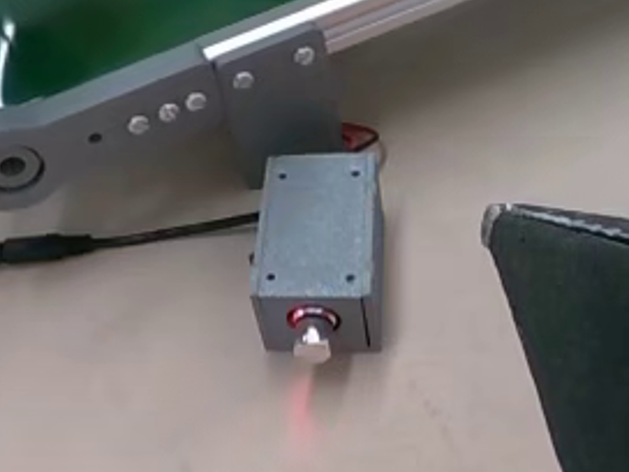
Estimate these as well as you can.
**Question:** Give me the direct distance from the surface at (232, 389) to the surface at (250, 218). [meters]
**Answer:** 0.066m.

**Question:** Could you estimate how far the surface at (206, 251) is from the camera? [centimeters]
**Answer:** 33.2cm.

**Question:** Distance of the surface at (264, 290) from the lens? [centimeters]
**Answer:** 28.1cm.

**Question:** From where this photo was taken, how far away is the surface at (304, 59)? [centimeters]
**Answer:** 31.0cm.

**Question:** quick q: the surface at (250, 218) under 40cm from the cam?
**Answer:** Yep.

